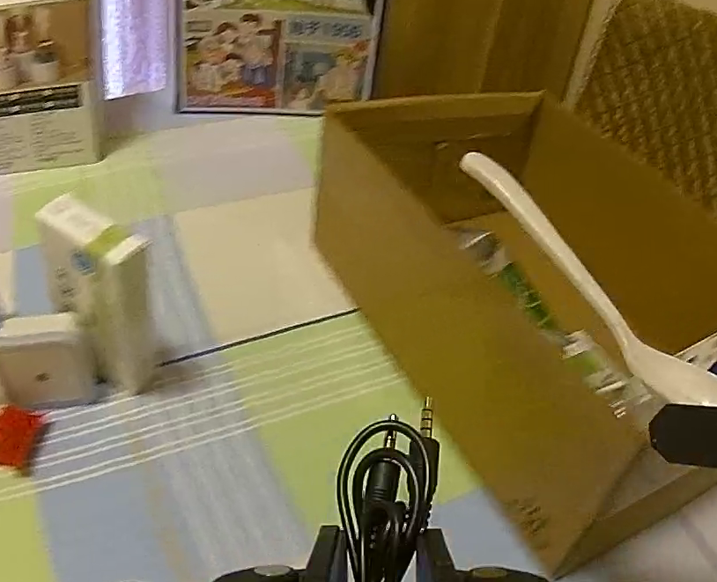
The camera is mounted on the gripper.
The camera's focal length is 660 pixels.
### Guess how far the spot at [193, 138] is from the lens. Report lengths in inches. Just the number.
26.3

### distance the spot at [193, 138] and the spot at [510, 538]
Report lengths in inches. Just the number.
20.2

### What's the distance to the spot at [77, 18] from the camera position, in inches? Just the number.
20.2

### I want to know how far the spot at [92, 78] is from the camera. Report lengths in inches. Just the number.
21.9

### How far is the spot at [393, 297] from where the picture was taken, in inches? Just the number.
16.6

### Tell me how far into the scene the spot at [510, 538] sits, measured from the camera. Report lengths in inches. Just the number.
13.6

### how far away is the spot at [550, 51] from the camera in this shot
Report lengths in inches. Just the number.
39.8

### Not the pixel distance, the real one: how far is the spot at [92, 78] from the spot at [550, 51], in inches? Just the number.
29.5

